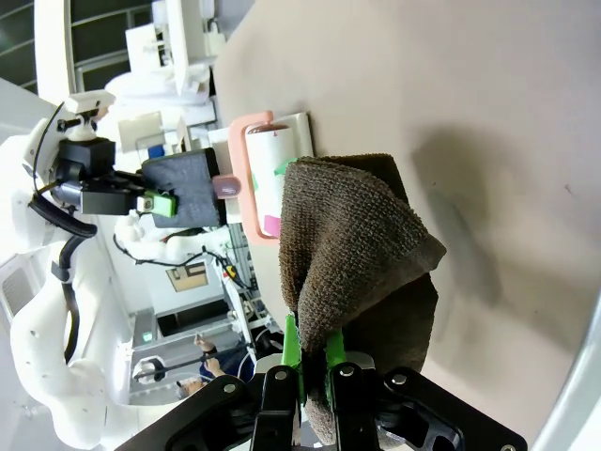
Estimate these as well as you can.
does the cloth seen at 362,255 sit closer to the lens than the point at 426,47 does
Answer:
yes
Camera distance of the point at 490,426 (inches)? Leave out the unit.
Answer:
2.9
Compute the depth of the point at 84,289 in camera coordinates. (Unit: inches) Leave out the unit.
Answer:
151.1
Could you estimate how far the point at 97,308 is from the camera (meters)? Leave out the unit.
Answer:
4.072
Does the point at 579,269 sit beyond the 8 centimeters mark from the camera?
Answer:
yes
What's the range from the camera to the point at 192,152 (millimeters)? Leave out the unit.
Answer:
345
